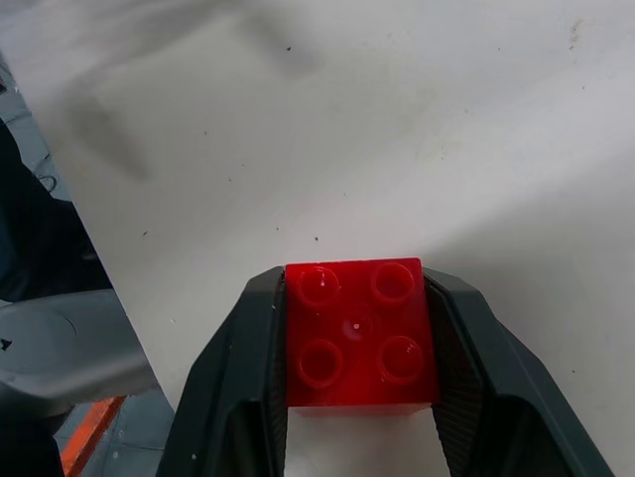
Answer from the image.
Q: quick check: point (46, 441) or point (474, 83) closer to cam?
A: point (474, 83)
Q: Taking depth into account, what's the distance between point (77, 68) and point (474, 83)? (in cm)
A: 19.0 centimeters
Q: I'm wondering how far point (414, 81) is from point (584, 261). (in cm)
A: 9.2 centimeters
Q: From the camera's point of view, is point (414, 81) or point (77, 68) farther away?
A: point (77, 68)
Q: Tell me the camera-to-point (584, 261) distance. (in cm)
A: 11.4 centimeters
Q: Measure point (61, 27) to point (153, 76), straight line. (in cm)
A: 8.1 centimeters
